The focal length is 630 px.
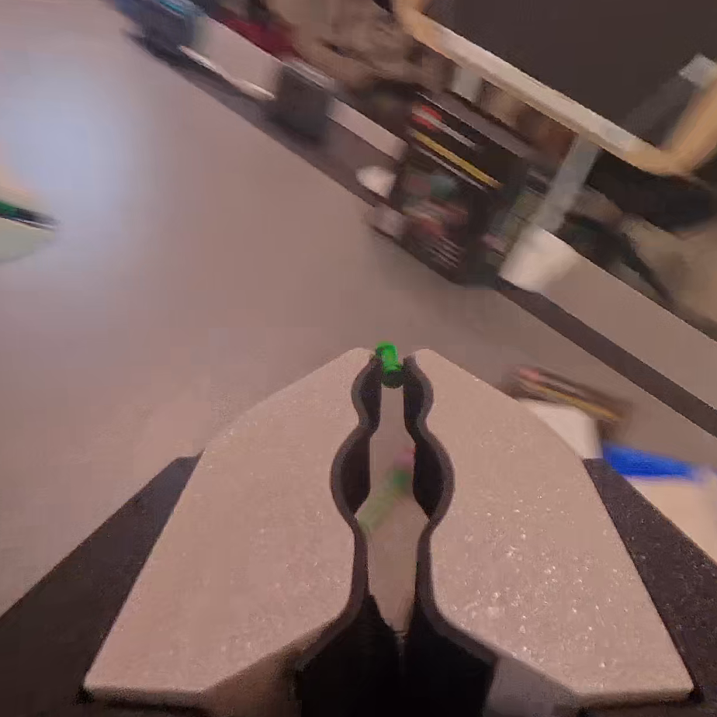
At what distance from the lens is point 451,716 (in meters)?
0.074

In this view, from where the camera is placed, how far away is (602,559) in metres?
0.076

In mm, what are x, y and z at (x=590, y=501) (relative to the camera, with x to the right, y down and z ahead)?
(33, 21, 85)

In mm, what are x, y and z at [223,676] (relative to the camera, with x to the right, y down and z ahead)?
(-13, 33, 64)

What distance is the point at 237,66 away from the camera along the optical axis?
0.840 meters

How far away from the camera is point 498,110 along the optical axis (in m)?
3.245

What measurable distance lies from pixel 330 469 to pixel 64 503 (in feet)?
0.892

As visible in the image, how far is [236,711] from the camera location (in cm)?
6.2

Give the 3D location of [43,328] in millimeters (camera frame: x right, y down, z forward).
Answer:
(-190, -16, 402)

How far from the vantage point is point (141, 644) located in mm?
68

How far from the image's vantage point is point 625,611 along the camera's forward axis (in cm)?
6.9

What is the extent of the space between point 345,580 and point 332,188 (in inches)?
24.73

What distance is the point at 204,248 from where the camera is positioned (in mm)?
517

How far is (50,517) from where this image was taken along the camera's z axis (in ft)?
1.020
